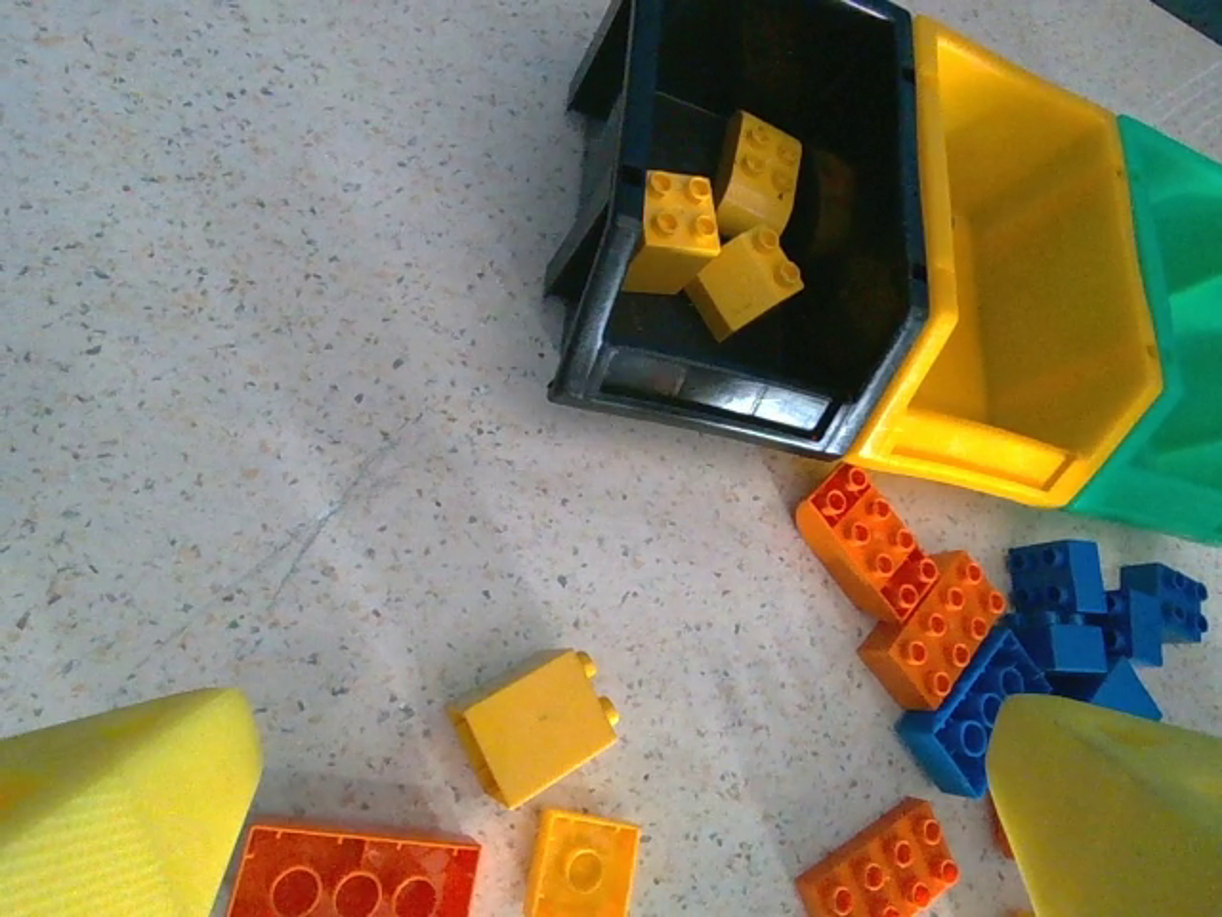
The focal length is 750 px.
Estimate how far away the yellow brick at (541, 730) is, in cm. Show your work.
Actual size ≈ 3.3 cm
Opposite edges: (512, 677), (567, 775)
Apparent size = √((567 - 512)² + (775 - 677)²) = 112 px
Distance from the camera = focal length · actual size / apparent size = 750 · 3.3 / 112 = 22.1 cm
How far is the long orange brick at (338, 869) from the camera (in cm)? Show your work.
Actual size ≈ 6.3 cm
Opposite edges: (239, 869), (476, 869)
Apparent size = 476 - 239 = 237 px
Distance from the camera = focal length · actual size / apparent size = 750 · 6.3 / 237 = 19.9 cm
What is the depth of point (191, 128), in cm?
25.8
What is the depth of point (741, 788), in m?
0.273
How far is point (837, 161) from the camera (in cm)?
31.6
